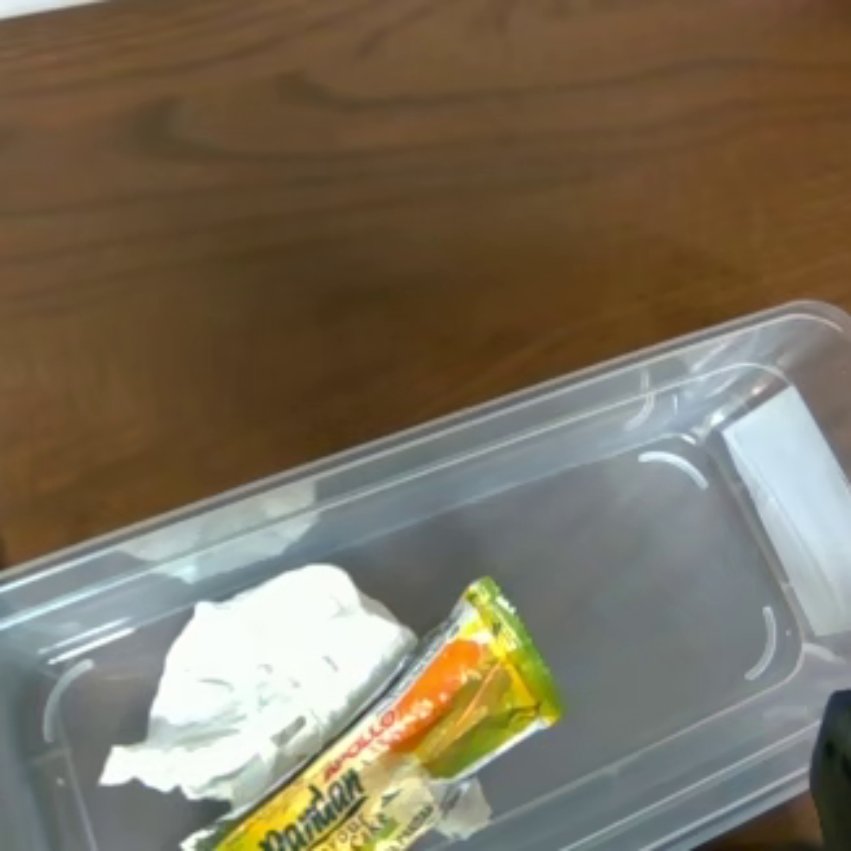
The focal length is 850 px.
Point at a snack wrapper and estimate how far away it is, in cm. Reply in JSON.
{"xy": [473, 701], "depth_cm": 28.1}
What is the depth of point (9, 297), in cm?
35.5
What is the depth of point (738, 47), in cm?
43.6
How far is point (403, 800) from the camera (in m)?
0.281
